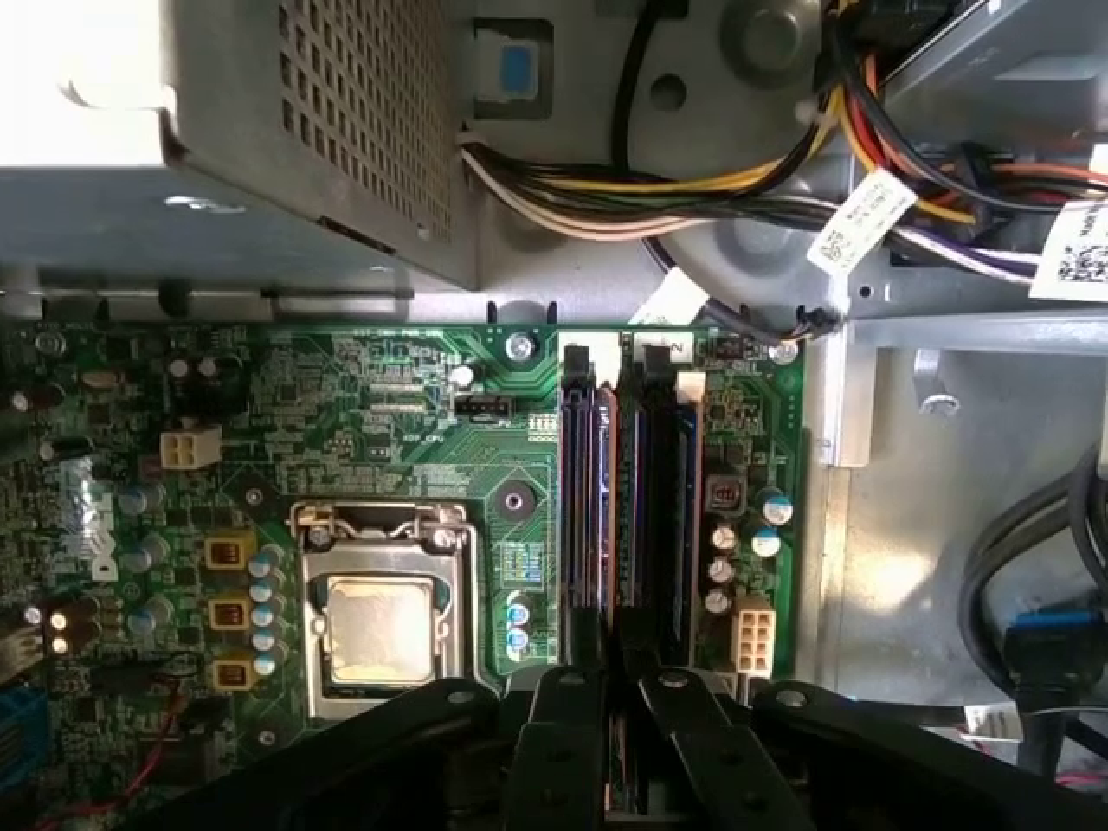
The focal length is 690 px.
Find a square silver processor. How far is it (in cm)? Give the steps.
Location: (378, 615)
Edge pixels: (328, 631), (433, 631)
Size in the image = 433 - 328 = 105 px
Physical size ≈ 3.0 cm
Depth = focal length · physical size / size in the image = 690 · 3.0 / 105 = 19.7 cm
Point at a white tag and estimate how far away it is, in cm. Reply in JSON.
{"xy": [883, 198], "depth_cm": 15.4}
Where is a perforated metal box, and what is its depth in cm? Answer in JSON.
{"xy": [201, 139], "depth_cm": 4.9}
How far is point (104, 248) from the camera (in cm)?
9.6
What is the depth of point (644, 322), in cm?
19.3
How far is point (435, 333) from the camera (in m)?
0.189
